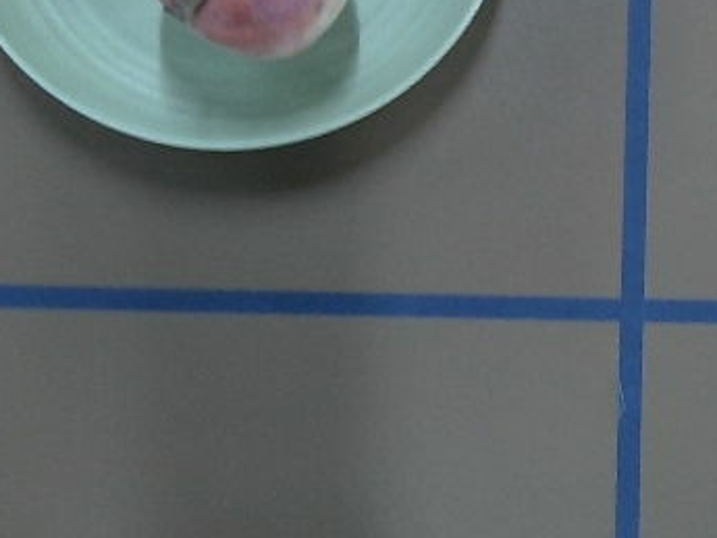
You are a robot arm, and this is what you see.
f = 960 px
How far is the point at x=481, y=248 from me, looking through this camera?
~0.413 m.
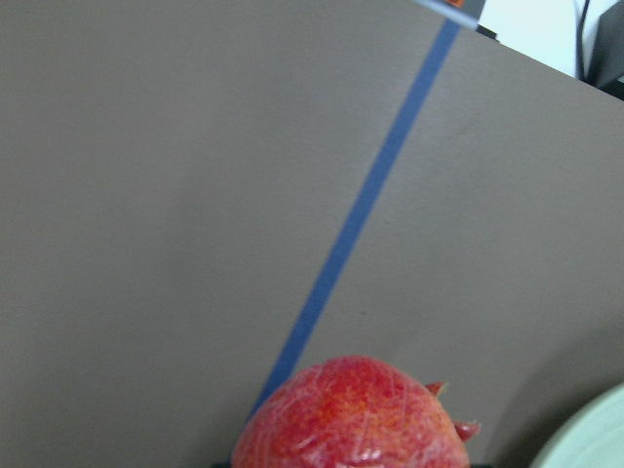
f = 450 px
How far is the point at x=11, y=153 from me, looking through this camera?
~0.227 m.
